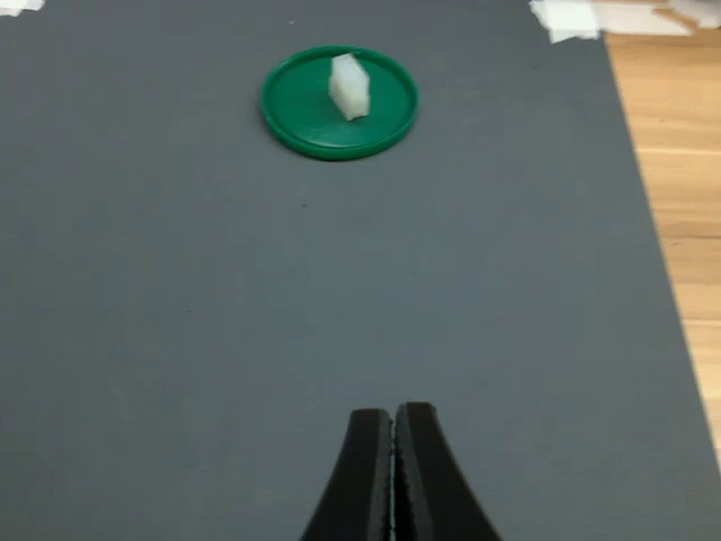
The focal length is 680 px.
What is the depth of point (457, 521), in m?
0.13
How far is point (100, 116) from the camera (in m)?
0.38
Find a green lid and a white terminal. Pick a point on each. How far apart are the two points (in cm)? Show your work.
Green lid: pixel (301, 115), depth: about 37.8 cm
White terminal: pixel (349, 85), depth: about 36.5 cm
Gap across the image: about 3.0 cm
Depth gap = 37.8 - 36.5 = 1.3 cm
Distance = sqrt(gap across the image^2 + depth gap^2) = sqrt(3.0^2 + 1.3^2) = 3.3 cm
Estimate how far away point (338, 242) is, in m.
0.34
